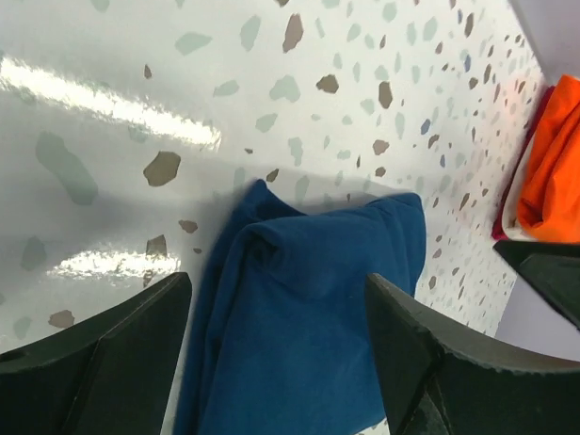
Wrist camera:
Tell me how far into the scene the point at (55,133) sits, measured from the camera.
139 millimetres
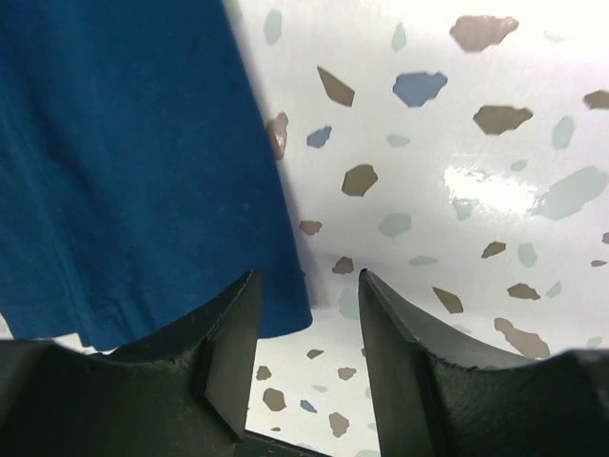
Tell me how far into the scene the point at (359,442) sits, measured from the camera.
223 millimetres
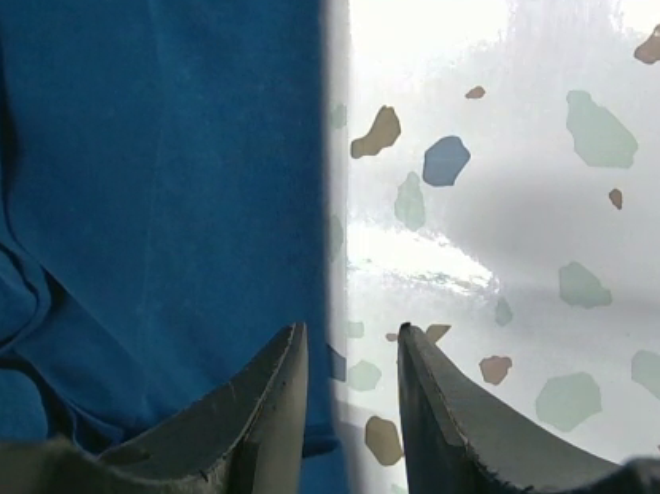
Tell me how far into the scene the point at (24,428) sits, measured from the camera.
289 millimetres
